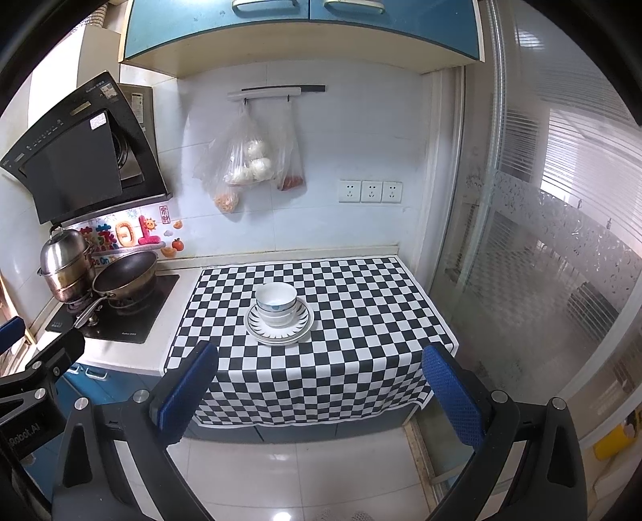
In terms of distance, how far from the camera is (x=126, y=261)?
0.772 metres

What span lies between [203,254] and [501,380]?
1152mm

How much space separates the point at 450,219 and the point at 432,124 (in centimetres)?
34.1

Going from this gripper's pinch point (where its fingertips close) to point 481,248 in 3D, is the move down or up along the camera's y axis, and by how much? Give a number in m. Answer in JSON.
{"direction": "up", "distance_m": 0.099}

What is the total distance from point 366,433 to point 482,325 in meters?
0.718

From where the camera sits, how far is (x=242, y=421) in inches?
25.79

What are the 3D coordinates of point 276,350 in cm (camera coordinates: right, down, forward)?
(-11.0, 20.7, 60.5)

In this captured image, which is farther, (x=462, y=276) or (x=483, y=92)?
(x=462, y=276)

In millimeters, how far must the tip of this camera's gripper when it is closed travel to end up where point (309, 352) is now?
504

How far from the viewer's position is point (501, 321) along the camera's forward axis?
21.98 inches

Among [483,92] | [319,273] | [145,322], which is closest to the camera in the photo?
[483,92]

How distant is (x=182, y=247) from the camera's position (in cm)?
91.2

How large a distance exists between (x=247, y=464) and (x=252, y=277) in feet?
2.860

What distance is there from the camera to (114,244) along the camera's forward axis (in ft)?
2.769

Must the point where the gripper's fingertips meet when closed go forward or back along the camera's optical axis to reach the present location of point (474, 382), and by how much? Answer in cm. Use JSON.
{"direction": "back", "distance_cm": 5.5}

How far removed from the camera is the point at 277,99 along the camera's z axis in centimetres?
65.1

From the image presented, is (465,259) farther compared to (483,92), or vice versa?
(465,259)

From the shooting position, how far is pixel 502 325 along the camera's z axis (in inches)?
21.73

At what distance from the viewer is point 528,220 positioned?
43.9 cm

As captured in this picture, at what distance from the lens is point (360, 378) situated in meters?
0.591

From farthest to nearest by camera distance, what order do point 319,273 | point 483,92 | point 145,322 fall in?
point 319,273
point 145,322
point 483,92

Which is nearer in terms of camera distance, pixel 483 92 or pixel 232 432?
pixel 483 92

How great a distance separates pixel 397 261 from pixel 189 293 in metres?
0.815

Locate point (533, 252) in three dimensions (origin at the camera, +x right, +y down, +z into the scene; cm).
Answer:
(51.5, -3.9, 43.3)

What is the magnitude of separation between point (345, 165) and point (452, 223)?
427 millimetres

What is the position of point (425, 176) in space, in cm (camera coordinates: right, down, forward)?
(38.8, -33.8, 80.8)

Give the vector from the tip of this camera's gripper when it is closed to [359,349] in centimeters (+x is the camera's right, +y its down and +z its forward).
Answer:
(10.0, 17.1, 48.2)
